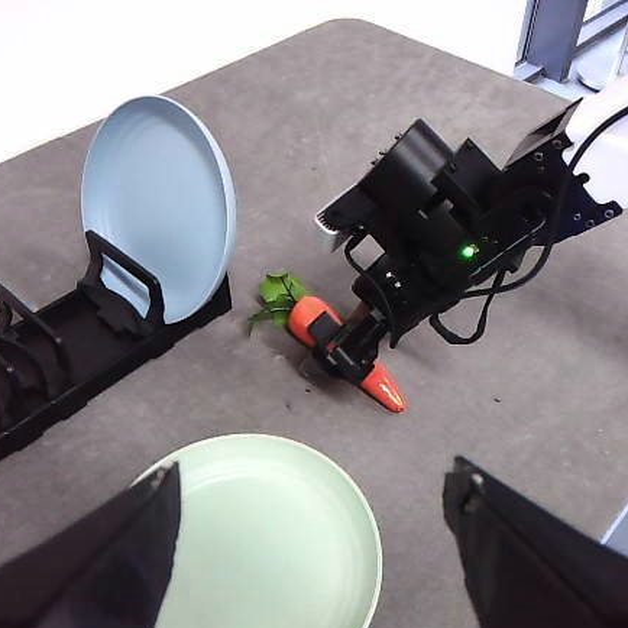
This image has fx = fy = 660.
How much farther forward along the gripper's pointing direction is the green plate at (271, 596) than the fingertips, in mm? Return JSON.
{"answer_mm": 254}

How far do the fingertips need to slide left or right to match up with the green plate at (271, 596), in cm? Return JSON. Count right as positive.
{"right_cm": -3.1}

